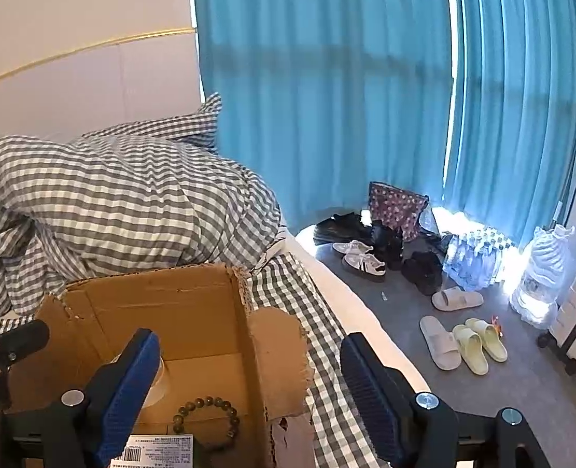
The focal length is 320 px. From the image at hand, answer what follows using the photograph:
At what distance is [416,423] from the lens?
76 millimetres

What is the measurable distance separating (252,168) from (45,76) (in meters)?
1.08

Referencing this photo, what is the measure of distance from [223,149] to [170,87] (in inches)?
15.63

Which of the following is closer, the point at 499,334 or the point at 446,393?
the point at 446,393

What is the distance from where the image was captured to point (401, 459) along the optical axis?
6.6 centimetres

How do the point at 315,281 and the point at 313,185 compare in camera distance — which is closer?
the point at 315,281

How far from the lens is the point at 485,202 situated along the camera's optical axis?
183.7 centimetres

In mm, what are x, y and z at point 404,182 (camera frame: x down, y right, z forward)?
(-339, 758, 1977)

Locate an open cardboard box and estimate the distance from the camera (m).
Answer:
[173,296], 0.359 m

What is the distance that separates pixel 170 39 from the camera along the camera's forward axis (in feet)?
3.57

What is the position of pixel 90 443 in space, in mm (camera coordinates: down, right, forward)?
(55, -50, 59)

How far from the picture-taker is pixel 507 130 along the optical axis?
150.9cm

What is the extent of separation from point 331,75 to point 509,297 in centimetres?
145.2

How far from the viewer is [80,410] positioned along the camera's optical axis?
66 mm

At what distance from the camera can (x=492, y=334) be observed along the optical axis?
112.3 cm

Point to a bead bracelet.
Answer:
[207,413]

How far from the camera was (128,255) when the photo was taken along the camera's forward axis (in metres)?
0.34

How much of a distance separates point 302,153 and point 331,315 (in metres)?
1.29

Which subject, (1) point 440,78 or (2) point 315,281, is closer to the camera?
(2) point 315,281
